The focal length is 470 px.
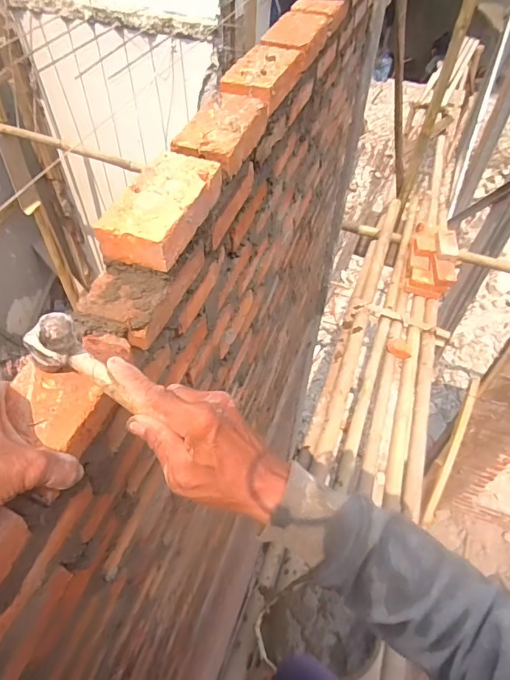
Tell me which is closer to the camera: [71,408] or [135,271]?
[71,408]

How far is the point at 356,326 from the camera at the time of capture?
1.81 metres

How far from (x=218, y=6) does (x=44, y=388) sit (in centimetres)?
240.5

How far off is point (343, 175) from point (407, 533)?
4.418 ft

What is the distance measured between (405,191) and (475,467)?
1.52 metres

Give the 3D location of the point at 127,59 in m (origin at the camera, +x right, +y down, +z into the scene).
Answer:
(-0.671, -1.481, 2.458)

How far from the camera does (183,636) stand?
107.6 cm

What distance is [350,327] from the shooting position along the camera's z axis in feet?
6.14

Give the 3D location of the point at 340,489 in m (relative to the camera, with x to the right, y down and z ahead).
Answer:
(0.270, 0.472, 1.474)

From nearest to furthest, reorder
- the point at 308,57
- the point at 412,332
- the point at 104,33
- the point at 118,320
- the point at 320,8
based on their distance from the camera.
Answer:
1. the point at 118,320
2. the point at 308,57
3. the point at 320,8
4. the point at 412,332
5. the point at 104,33

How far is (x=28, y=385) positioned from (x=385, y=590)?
332 millimetres

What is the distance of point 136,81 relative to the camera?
2.55 m

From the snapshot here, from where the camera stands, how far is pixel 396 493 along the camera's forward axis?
1464 mm

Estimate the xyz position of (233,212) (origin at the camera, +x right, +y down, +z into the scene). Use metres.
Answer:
(-0.028, -0.167, 0.609)

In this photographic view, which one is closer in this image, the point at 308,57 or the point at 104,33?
the point at 308,57

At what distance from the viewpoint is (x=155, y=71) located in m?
2.48

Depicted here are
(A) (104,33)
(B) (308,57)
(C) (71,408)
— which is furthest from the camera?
(A) (104,33)

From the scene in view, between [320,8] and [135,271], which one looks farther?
[320,8]

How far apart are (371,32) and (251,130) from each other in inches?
34.21

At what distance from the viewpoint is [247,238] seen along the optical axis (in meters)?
0.71

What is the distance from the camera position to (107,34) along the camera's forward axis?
2.40 meters

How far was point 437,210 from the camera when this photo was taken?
2179 mm

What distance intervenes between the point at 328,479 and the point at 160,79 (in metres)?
2.24
